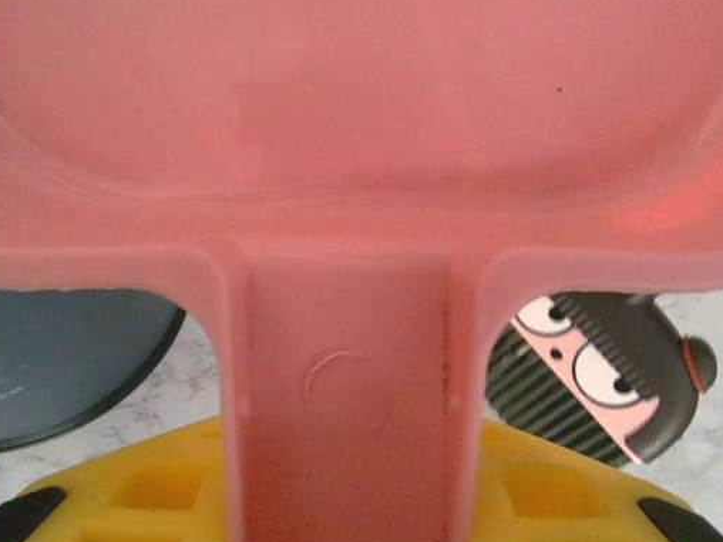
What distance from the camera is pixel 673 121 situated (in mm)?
83

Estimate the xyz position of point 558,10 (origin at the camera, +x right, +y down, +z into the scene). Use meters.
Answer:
(0.030, -0.040, 0.084)

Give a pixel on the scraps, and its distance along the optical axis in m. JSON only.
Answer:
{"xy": [598, 379], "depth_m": 0.303}

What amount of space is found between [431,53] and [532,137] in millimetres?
21

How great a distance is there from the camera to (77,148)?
3.49 inches

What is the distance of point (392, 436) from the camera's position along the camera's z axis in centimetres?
5.8

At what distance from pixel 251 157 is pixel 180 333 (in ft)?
0.983

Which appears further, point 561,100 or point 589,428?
point 589,428

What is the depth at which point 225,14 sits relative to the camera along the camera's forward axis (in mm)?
85

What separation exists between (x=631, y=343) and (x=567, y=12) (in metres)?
0.247

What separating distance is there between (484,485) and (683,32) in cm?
7.1

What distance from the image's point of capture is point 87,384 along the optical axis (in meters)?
0.295

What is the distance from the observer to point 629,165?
0.276ft

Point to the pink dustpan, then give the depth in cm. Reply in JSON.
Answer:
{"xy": [349, 80], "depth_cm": 8.7}

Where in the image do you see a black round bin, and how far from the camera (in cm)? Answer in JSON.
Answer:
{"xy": [14, 364], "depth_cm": 22.5}

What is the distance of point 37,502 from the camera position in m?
0.060

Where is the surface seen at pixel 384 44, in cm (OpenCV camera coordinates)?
(0.4, -3.5, 8.6)

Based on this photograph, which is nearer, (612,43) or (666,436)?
(612,43)

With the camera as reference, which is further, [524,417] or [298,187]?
[524,417]

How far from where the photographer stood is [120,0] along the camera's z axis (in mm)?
84
